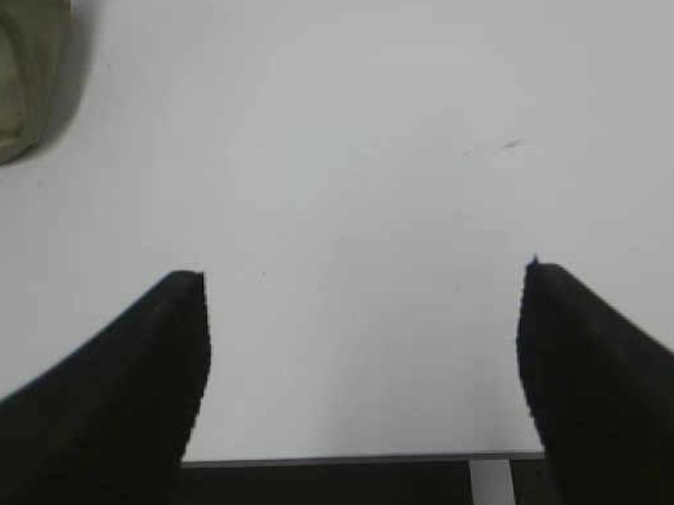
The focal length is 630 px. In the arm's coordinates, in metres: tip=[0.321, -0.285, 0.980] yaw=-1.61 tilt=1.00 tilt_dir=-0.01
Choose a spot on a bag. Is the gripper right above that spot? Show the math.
Bag: at (1, 55)
Going straight down, the gripper lands at: (382, 496)
Offset right in the image ≈ -0.213 m
Offset up in the image ≈ 0.225 m
Image right, in the arm's axes = (cos(yaw), sin(yaw)) = (cos(-1.61), sin(-1.61)) = (-0.039, -0.999)
Image up, in the arm's axes = (-sin(yaw), cos(yaw)) = (0.999, -0.039)
Move = offset right × image right + offset up × image up = -0.213 × (-0.039, -0.999) + 0.225 × (0.999, -0.039) = (0.233, 0.204) m
Target = tip + move = (0.321, -0.285) + (0.233, 0.204) = (0.554, -0.081) m
Distance to move = √(0.233² + 0.204²) = 0.310 m
Lined up (within 0.02 m)? 0.310 ≥ 0.02, so no
